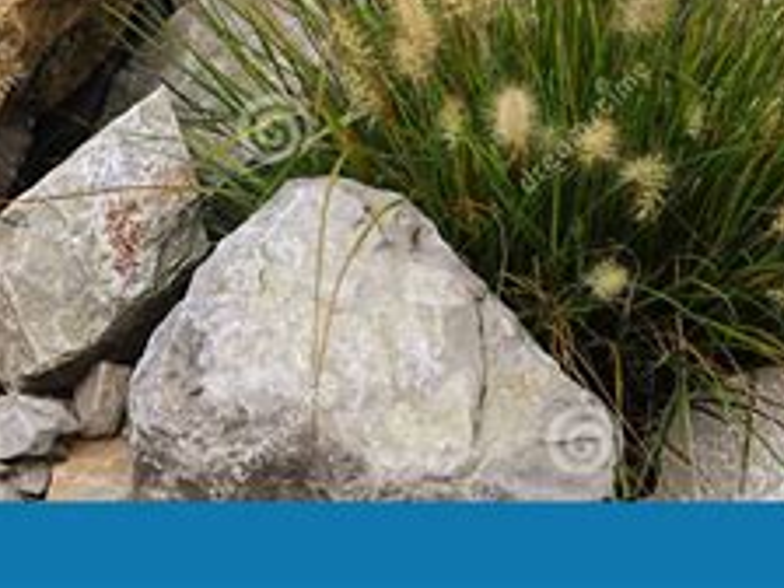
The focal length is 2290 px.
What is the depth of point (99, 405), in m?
4.551
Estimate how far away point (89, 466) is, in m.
4.395
